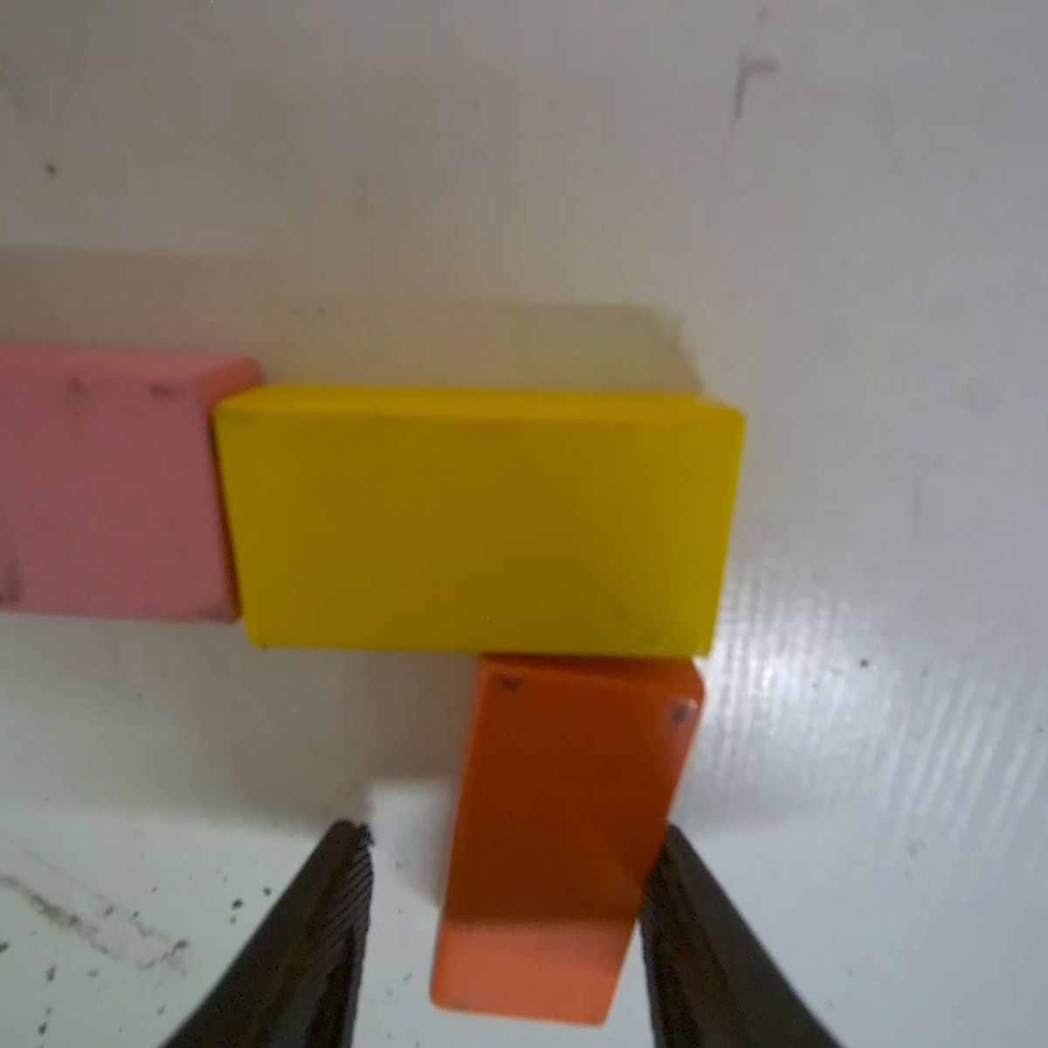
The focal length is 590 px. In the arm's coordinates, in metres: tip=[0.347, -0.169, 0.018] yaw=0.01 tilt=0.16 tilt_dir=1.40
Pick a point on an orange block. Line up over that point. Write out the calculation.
Orange block: pixel (560, 818)
Going straight down, the gripper lands at: (507, 851)
Error right in the image ≈ 0.007 m
Error up in the image ≈ 0.016 m
Image right, in the arm's axes = (cos(yaw), sin(yaw)) = (cos(0.01), sin(0.01)) = (1.000, 0.010)
Image up, in the arm's axes = (-sin(yaw), cos(yaw)) = (-0.010, 1.000)
Move = error right × image right + error up × image up = 0.007 × (1.000, 0.010) + 0.016 × (-0.010, 1.000) = (0.007, 0.016) m
Target = tip + move = (0.347, -0.169) + (0.007, 0.016) = (0.354, -0.153) m
Distance to move = √(0.007² + 0.016²) = 0.017 m
Lined up before moving (within 0.02 m)? 0.017 < 0.02, so yes
